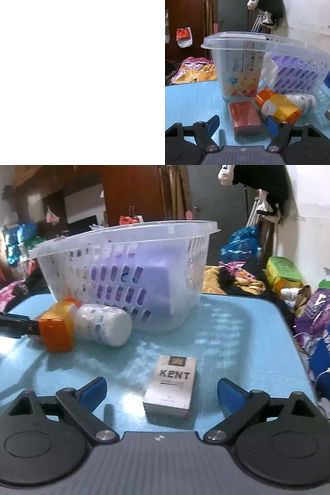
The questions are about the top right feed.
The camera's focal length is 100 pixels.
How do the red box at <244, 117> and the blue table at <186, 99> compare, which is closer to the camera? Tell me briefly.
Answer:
The red box is in front.
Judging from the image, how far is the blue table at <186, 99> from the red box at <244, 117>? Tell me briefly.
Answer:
Around 15.1 cm.
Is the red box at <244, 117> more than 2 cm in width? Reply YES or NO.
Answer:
YES
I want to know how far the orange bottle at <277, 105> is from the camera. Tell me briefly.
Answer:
It's about 14.9 cm away.
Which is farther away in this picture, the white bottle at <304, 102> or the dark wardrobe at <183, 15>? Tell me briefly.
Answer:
It's the dark wardrobe.
